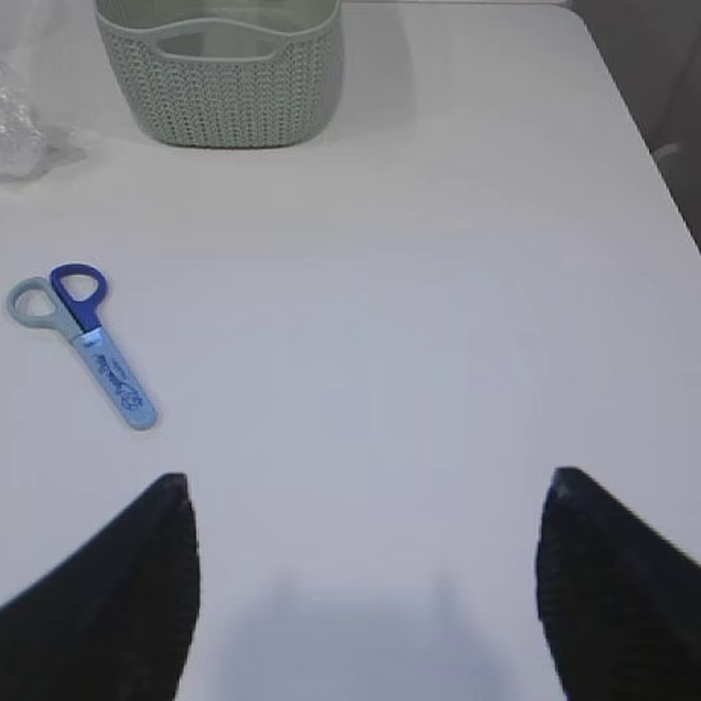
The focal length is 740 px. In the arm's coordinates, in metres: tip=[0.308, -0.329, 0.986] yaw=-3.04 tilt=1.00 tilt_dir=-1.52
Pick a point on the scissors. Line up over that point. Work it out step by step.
Scissors: pixel (73, 318)
Where the gripper would land: (313, 695)
Gap right in the image ≈ -0.137 m
Gap up in the image ≈ 0.192 m
Image right, in the arm's axes = (cos(yaw), sin(yaw)) = (cos(-3.04), sin(-3.04)) = (-0.995, -0.101)
Image up, in the arm's axes = (-sin(yaw), cos(yaw)) = (0.101, -0.995)
Move = gap right × image right + gap up × image up = -0.137 × (-0.995, -0.101) + 0.192 × (0.101, -0.995) = (0.156, -0.177) m
Goal = tip + move = (0.308, -0.329) + (0.156, -0.177) = (0.464, -0.506) m
Length of the move = √(0.156² + (-0.177)²) = 0.236 m
Lined up already (within 0.02 m)? 0.236 ≥ 0.02, so no
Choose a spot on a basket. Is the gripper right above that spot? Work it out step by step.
Basket: pixel (212, 72)
Where the gripper would land: (313, 695)
Gap right in the image ≈ -0.072 m
Gap up in the image ≈ 0.340 m
Image right, in the arm's axes = (cos(yaw), sin(yaw)) = (cos(-3.04), sin(-3.04)) = (-0.995, -0.101)
Image up, in the arm's axes = (-sin(yaw), cos(yaw)) = (0.101, -0.995)
Move = gap right × image right + gap up × image up = -0.072 × (-0.995, -0.101) + 0.340 × (0.101, -0.995) = (0.106, -0.331) m
Goal = tip + move = (0.308, -0.329) + (0.106, -0.331) = (0.414, -0.660) m
Length of the move = √(0.106² + (-0.331)²) = 0.348 m
Lined up (within 0.02 m)? 0.348 ≥ 0.02, so no
